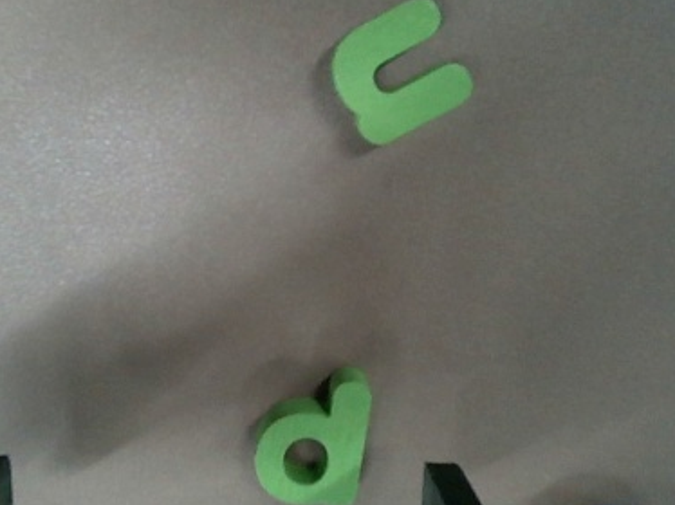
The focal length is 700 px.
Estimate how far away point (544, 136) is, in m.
0.15
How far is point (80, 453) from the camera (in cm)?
16.7
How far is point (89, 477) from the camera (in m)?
0.17
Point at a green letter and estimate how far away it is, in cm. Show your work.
Location: (331, 484)
Opposite edges: (259, 427), (364, 441)
Size in pixels = sqrt((364 - 259)^2 + (441 - 427)^2) = 106 px
True size ≈ 2.4 cm
Distance from the camera = focal length * true size / size in pixels = 700 * 2.4 / 106 = 15.8 cm
